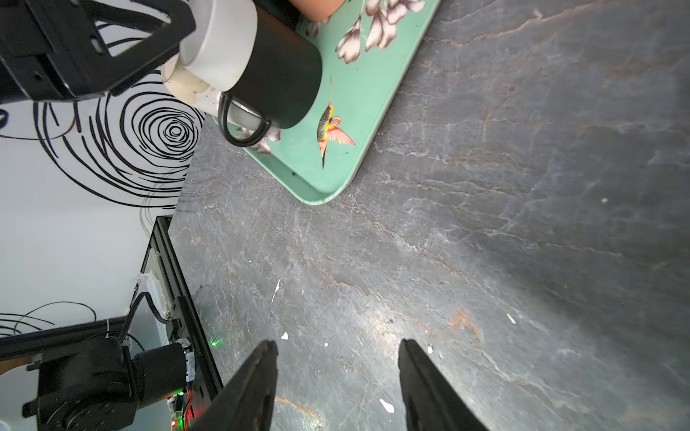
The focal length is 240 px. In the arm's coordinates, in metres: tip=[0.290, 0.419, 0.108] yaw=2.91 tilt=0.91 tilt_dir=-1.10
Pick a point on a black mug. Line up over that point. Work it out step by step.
Black mug: at (268, 63)
Where the gripper would land: (420, 312)
Offset right in the image: about -0.098 m
Offset up in the image: about 0.192 m
Image right, in the arm's axes = (cos(yaw), sin(yaw)) = (cos(2.91), sin(2.91)) = (-0.973, 0.230)
Image up, in the arm's axes = (-sin(yaw), cos(yaw)) = (-0.230, -0.973)
Move = offset right * image right + offset up * image up = -0.098 * (-0.973, 0.230) + 0.192 * (-0.230, -0.973) = (0.051, -0.209) m
Target = tip + move = (0.290, 0.419) + (0.051, -0.209) = (0.341, 0.210) m
Length of the move = sqrt(0.051^2 + (-0.209)^2) = 0.215 m
Already lined up (within 0.02 m)? 0.215 >= 0.02, so no
